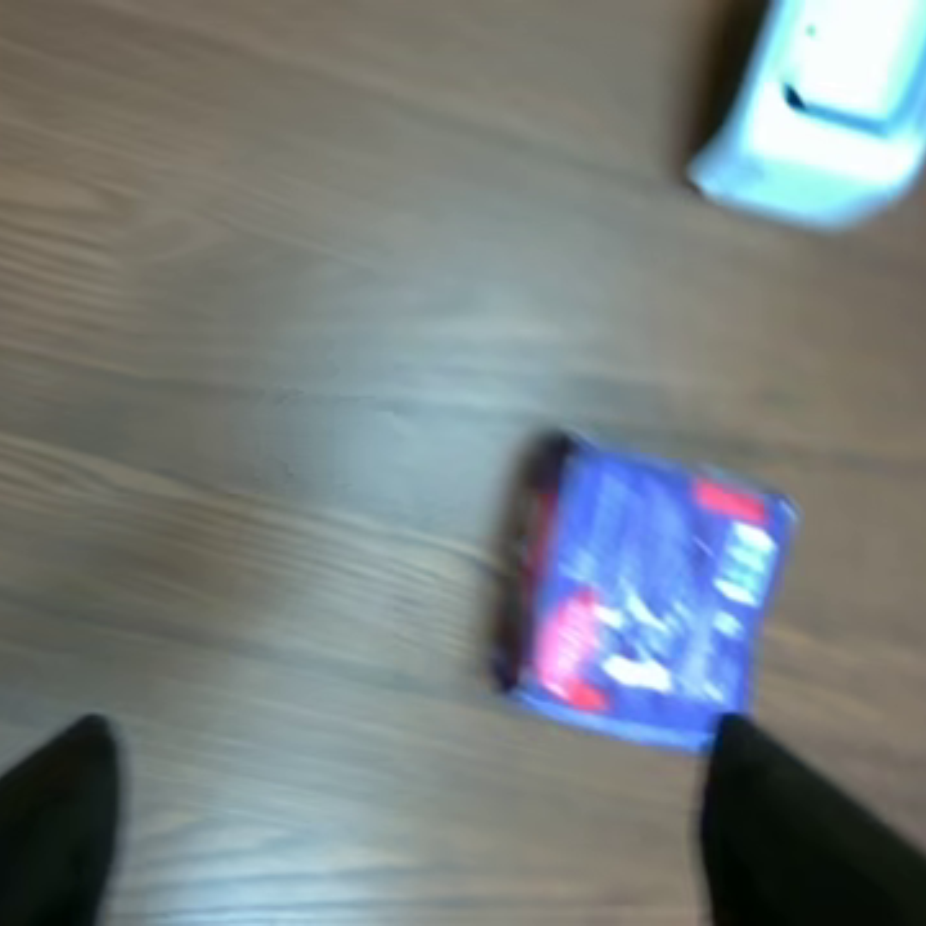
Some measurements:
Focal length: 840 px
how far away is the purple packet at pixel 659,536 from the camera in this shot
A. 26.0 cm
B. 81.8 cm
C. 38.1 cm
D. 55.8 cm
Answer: C.
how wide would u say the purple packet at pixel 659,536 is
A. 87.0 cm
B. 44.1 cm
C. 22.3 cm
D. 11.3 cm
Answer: D.
